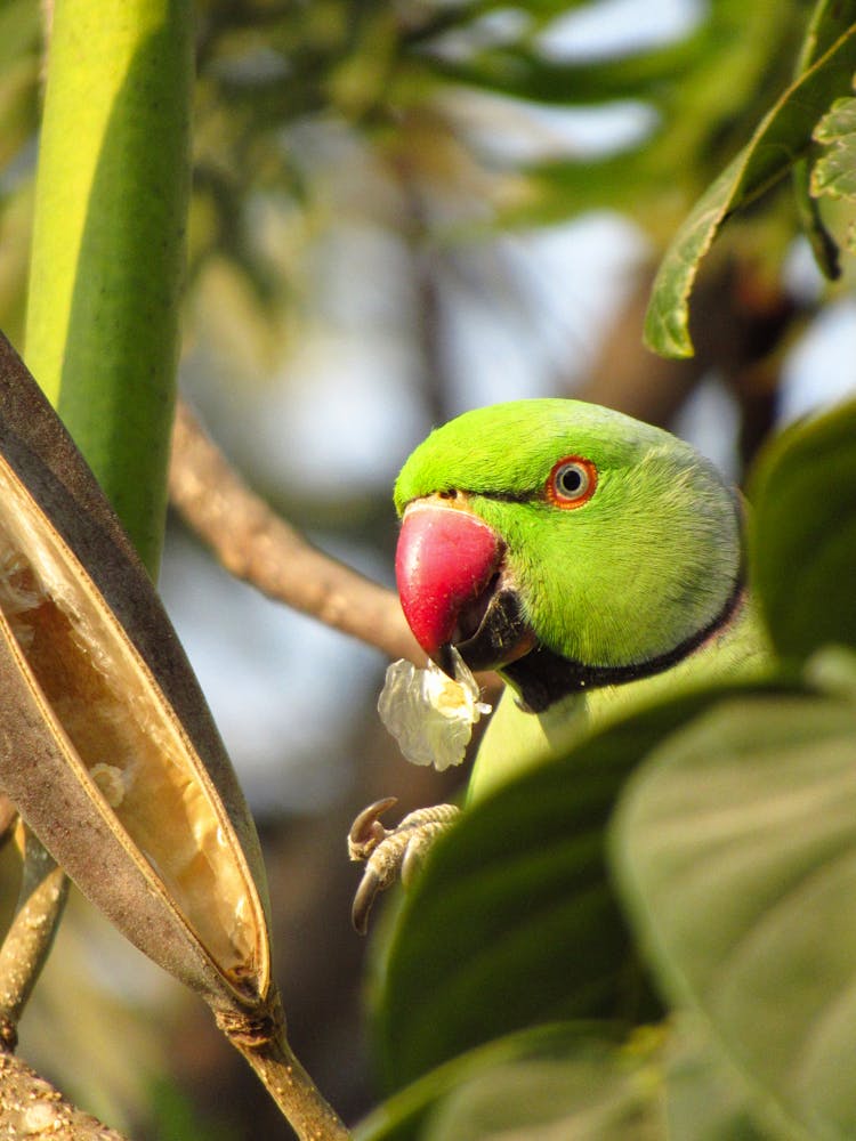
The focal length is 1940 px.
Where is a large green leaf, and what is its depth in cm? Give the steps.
Pixel: (519, 911)
Endpoints: (396, 1085), (708, 692)
Apparent size = √((708 - 396)² + (1085 - 692)²) = 502 px
Actual size ≈ 5.5 cm
Depth = focal length · actual size / apparent size = 1940 · 5.5 / 502 = 21.3 cm
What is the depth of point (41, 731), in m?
0.252
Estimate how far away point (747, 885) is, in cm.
19.8
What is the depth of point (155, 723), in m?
0.265
